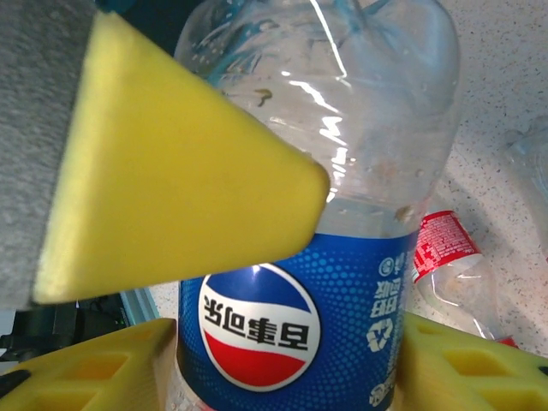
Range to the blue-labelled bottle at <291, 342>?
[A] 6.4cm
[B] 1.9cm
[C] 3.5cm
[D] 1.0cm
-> A
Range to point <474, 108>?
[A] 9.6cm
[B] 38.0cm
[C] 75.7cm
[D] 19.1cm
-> B
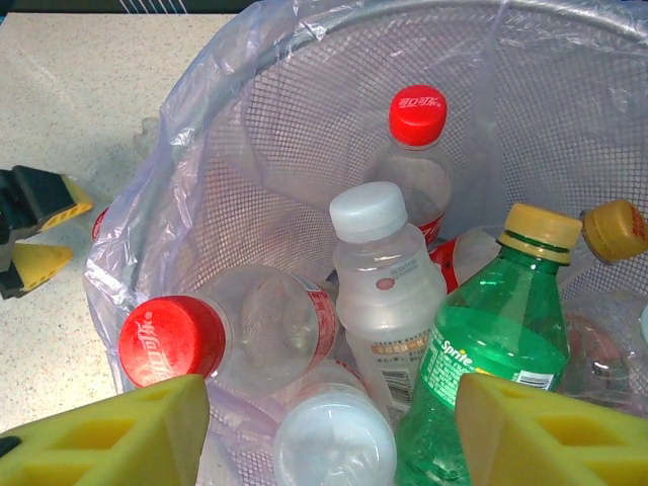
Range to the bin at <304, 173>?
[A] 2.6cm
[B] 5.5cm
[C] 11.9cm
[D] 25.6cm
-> D
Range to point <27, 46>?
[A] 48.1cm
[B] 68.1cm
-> B
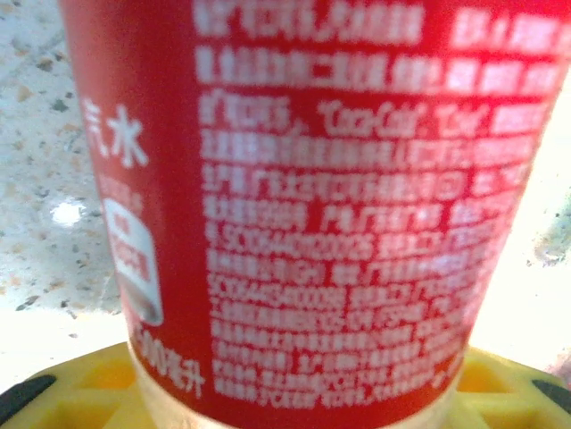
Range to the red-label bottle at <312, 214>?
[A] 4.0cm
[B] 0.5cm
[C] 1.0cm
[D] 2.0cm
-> A
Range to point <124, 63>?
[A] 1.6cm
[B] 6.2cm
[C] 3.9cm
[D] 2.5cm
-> C
